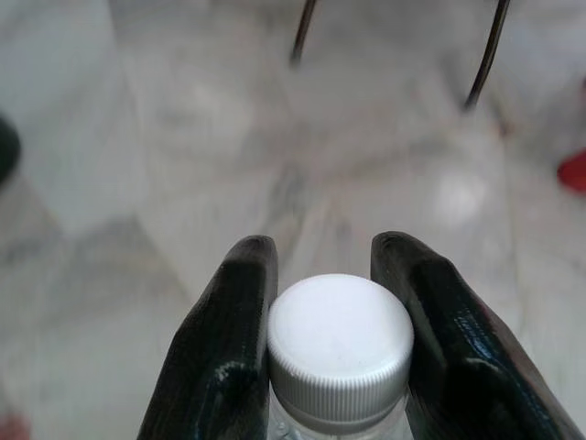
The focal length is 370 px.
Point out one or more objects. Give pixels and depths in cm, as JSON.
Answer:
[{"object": "white screw cap", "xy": [339, 344], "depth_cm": 6.5}]

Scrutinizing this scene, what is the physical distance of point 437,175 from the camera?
2.693ft

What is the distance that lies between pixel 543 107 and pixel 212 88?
79.3 centimetres

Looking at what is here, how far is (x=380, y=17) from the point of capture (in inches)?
37.28

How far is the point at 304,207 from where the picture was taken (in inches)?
30.21

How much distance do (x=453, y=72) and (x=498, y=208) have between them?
352 mm

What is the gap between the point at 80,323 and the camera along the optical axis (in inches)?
27.47

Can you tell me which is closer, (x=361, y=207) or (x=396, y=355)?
(x=396, y=355)

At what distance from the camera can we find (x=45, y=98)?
2.750 ft

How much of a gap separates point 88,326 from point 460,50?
1.040 m

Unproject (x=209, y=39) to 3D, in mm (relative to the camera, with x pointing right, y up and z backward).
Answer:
(-208, 425, -890)

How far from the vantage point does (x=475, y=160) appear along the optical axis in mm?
841

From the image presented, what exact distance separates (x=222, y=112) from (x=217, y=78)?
0.091 meters

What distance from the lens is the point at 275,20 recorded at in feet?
3.024

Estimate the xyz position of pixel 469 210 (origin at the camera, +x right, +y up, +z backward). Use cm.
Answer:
(37.6, 1.5, -80.4)

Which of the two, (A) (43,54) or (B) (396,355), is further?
(A) (43,54)

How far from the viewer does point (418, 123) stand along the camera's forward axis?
86.0 cm

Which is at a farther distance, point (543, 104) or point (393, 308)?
point (543, 104)
